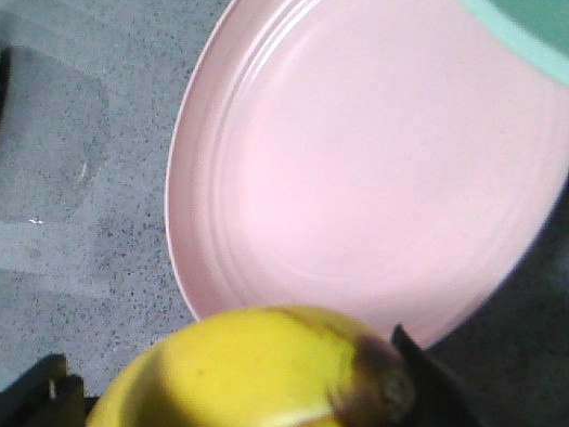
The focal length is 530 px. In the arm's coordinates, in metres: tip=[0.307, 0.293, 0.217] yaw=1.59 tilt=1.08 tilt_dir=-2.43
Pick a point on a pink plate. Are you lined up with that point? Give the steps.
Pink plate: pixel (370, 155)
Where the gripper would land if lowered straight down: (232, 389)
Gap right in the image ≈ -0.017 m (measured parallel to the ground, though from here the point appears right of the landing spot)
Gap up in the image ≈ 0.100 m
Image right, in the arm's axes = (cos(yaw), sin(yaw)) = (cos(1.59), sin(1.59)) = (-0.019, 1.000)
Image up, in the arm's axes = (-sin(yaw), cos(yaw)) = (-1.000, -0.019)
Move = gap right × image right + gap up × image up = -0.017 × (-0.019, 1.000) + 0.100 × (-1.000, -0.019) = (-0.100, -0.019) m
Target = tip + move = (0.307, 0.293) + (-0.100, -0.019) = (0.207, 0.274) m
Length of the move = √((-0.100)² + (-0.019)²) = 0.102 m
Lined up (within 0.02 m)? 0.102 ≥ 0.02, so no
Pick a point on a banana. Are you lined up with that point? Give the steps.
Banana: pixel (259, 402)
Where the gripper would land if lowered straight down: (232, 389)
Gap right in the image ≈ 0.025 m
Gap up in the image ≈ -0.005 m
Image right, in the arm's axes = (cos(yaw), sin(yaw)) = (cos(1.59), sin(1.59)) = (-0.019, 1.000)
Image up, in the arm's axes = (-sin(yaw), cos(yaw)) = (-1.000, -0.019)
Move = gap right × image right + gap up × image up = 0.025 × (-0.019, 1.000) + (-0.005) × (-1.000, -0.019) = (0.005, 0.025) m
Target = tip + move = (0.307, 0.293) + (0.005, 0.025) = (0.312, 0.318) m
Length of the move = √(0.005² + 0.025²) = 0.025 m
Lined up (within 0.02 m)? 0.025 ≥ 0.02, so no
